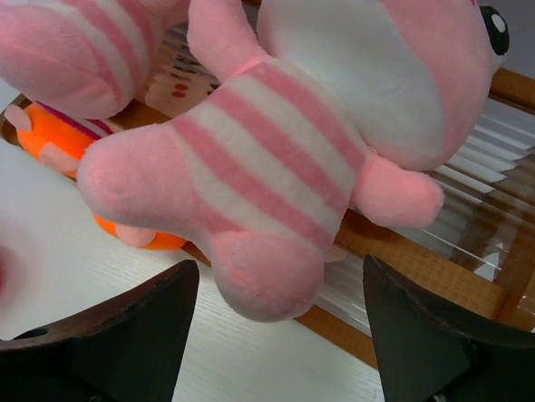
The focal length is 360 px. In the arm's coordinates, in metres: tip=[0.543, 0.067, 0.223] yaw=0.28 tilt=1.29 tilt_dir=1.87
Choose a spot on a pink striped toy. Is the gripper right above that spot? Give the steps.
Pink striped toy: at (354, 95)
Where the gripper would land: (279, 266)
Offset right in the picture ≈ 0.032 m
Offset up in the picture ≈ 0.060 m
Picture right, in the arm's axes = (cos(yaw), sin(yaw)) = (cos(0.28), sin(0.28)) = (0.961, 0.276)
Picture up, in the arm's axes = (-sin(yaw), cos(yaw)) = (-0.276, 0.961)
Move = offset right × picture right + offset up × picture up = 0.032 × (0.961, 0.276) + 0.060 × (-0.276, 0.961) = (0.014, 0.066) m
New position = tip + move = (0.543, 0.067) + (0.014, 0.066) = (0.557, 0.133) m
Distance to move = √(0.014² + 0.066²) = 0.067 m
Lined up (within 0.02 m)? 0.067 ≥ 0.02, so no
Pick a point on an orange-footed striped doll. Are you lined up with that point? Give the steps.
Orange-footed striped doll: at (57, 138)
Where the gripper would land: (279, 266)
Offset right in the picture ≈ -0.204 m
Offset up in the picture ≈ 0.147 m
Picture right, in the arm's axes = (cos(yaw), sin(yaw)) = (cos(0.28), sin(0.28)) = (0.961, 0.276)
Picture up, in the arm's axes = (-sin(yaw), cos(yaw)) = (-0.276, 0.961)
Move = offset right × picture right + offset up × picture up = -0.204 × (0.961, 0.276) + 0.147 × (-0.276, 0.961) = (-0.237, 0.085) m
New position = tip + move = (0.543, 0.067) + (-0.237, 0.085) = (0.306, 0.152) m
Distance to move = √((-0.237)² + 0.085²) = 0.252 m
Lined up (within 0.02 m)? 0.252 ≥ 0.02, so no
